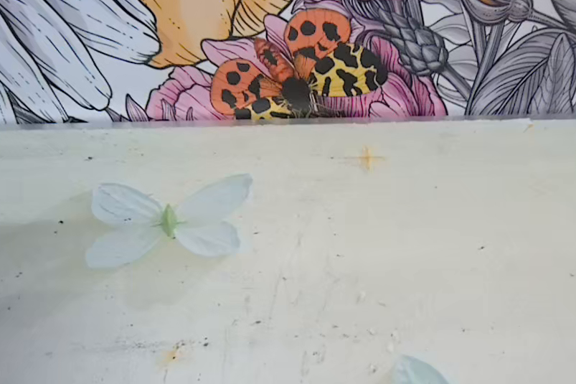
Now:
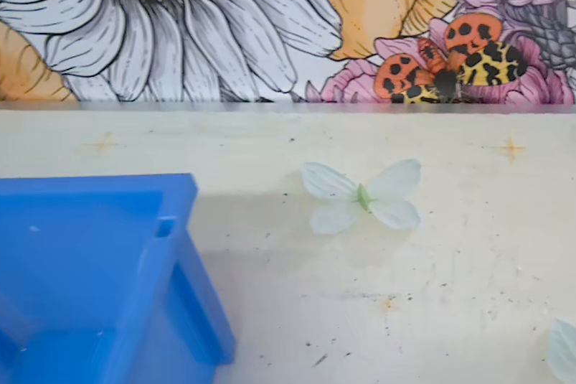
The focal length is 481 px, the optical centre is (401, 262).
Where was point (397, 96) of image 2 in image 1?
[242, 111]
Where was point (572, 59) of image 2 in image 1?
[436, 63]
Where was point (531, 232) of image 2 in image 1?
[382, 250]
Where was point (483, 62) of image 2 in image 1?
[336, 68]
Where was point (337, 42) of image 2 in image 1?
[154, 45]
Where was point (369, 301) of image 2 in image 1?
[146, 352]
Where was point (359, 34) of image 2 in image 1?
[181, 35]
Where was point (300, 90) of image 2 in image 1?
[119, 106]
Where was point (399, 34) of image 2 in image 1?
[230, 34]
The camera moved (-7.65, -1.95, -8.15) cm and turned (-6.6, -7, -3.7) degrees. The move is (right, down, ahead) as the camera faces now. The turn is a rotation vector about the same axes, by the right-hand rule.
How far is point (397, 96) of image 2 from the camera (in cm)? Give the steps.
Match in image 1: (242, 111)
Lens distortion: small, but non-square pixels can throw off triangulation
Depth: about 51.5 cm
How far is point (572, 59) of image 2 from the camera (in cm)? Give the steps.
Match in image 1: (436, 63)
Lens distortion: small, but non-square pixels can throw off triangulation
Depth: about 48.2 cm
